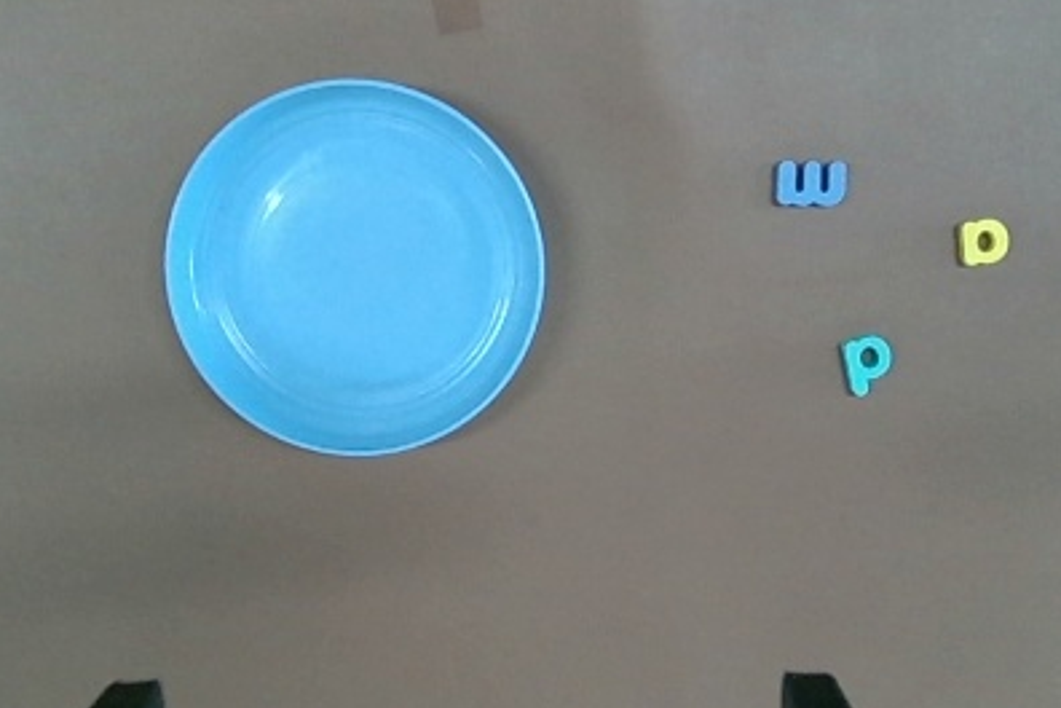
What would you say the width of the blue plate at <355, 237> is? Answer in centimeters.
19.7 centimeters or so.

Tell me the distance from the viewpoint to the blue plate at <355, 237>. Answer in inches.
About 22.0 inches.

